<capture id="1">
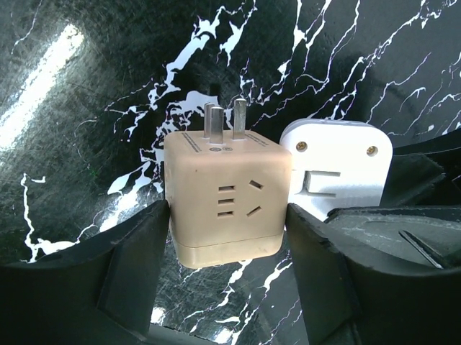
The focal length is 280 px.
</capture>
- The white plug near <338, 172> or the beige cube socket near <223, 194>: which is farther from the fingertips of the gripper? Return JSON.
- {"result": "white plug"}
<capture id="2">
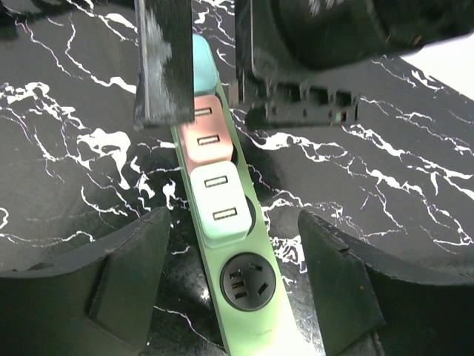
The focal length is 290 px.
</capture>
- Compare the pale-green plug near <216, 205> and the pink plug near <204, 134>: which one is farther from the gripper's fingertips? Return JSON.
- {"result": "pink plug"}
